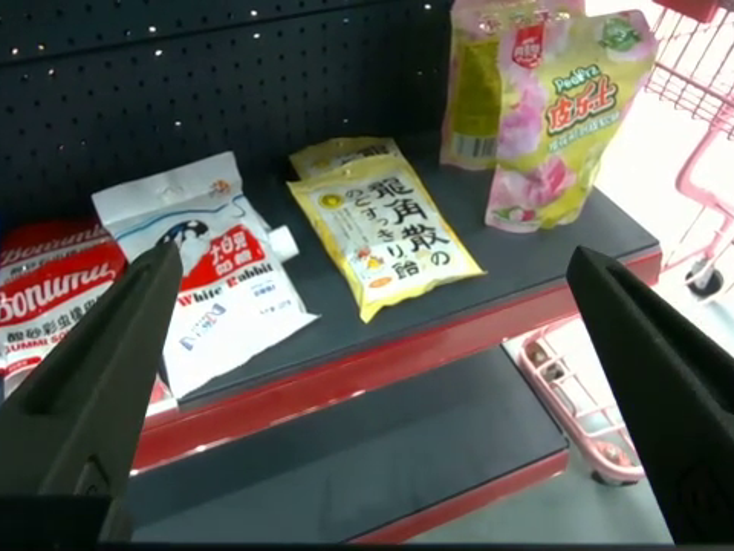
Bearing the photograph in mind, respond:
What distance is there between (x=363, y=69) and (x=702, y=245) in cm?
84.5

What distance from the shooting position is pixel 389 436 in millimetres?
777

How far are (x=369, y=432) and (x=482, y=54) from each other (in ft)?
1.800

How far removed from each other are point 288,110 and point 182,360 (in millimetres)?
311

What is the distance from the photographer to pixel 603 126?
495 mm

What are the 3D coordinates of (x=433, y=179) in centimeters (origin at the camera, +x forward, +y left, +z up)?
(59.0, -7.6, 11.0)

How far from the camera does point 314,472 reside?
0.736 meters

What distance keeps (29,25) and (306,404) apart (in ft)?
1.312

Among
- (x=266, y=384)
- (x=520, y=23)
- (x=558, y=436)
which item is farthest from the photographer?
(x=558, y=436)

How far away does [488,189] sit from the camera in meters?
0.588

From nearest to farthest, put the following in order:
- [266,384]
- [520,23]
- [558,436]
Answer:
[266,384]
[520,23]
[558,436]

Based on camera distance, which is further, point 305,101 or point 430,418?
point 430,418

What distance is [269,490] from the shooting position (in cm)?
71.2

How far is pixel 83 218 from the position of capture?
53.0cm

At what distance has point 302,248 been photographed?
500 millimetres

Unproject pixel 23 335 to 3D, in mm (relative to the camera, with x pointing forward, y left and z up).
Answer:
(382, 273, -48)

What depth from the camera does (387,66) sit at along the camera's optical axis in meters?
0.581

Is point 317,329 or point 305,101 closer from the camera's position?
point 317,329

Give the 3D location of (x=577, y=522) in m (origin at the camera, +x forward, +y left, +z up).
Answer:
(0.800, -0.329, -0.389)

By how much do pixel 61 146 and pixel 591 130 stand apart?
1.699ft

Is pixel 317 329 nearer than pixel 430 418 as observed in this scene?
Yes

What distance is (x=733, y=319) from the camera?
3.540ft

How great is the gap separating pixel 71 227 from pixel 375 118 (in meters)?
0.367
